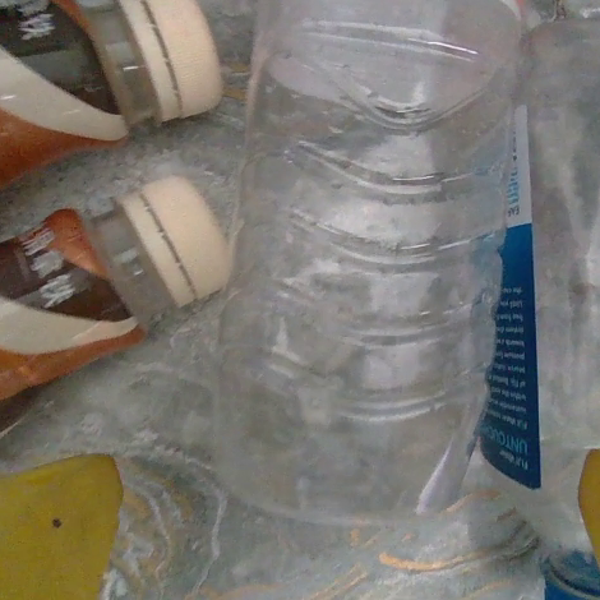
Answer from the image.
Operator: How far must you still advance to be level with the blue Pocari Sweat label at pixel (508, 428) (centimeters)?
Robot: Approximately 3.0 cm.
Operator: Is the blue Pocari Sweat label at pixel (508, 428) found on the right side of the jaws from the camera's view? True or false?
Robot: true
